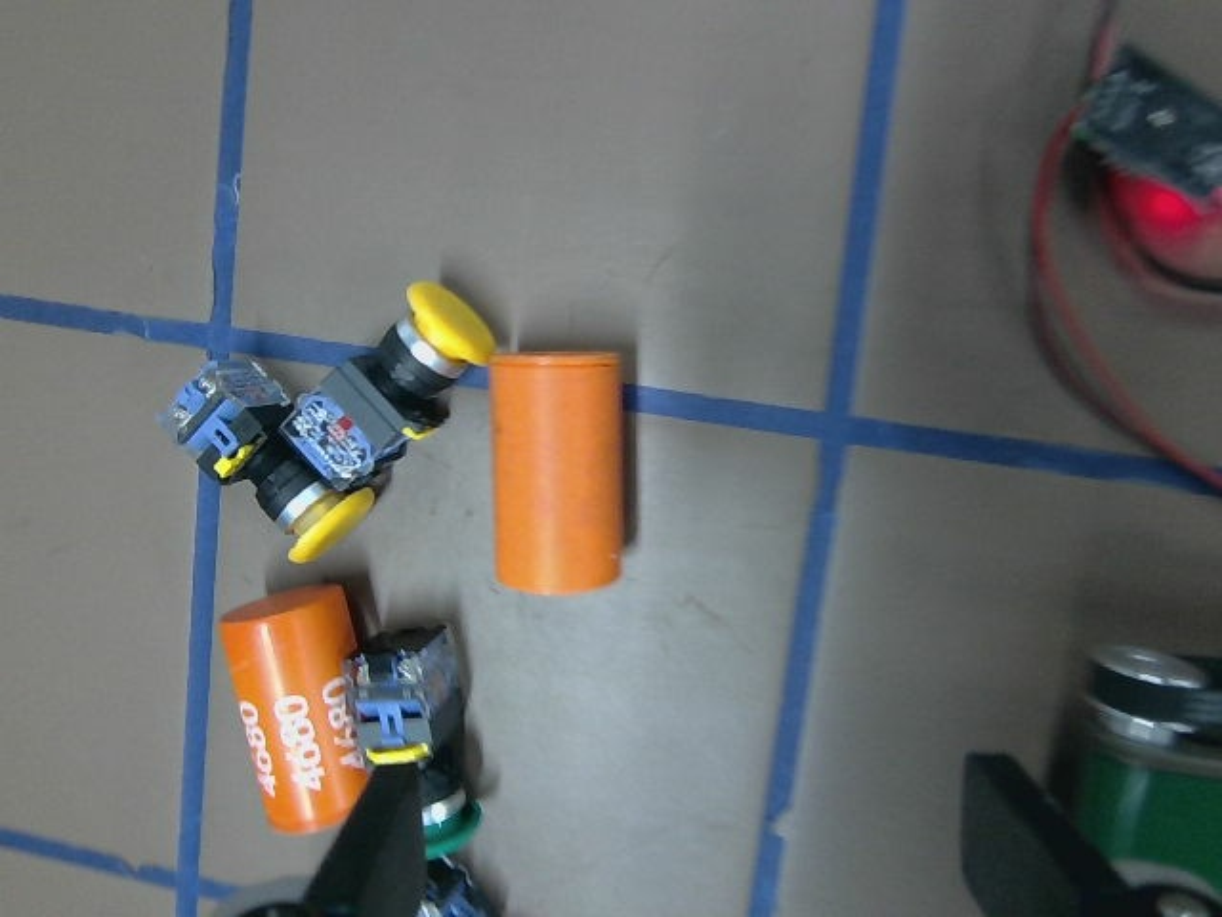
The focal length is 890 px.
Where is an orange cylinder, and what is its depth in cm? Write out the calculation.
Position in the image: (287, 640)
Edge pixels: (278, 595), (331, 823)
Apparent span = √((331 − 278)² + (823 − 595)²) = 234 px
True span ≈ 8.7 cm
Depth = focal length × true span / apparent span = 890 × 8.7 / 234 = 33.1 cm
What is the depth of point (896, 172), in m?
0.307
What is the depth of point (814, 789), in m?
0.339
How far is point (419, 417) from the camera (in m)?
0.328
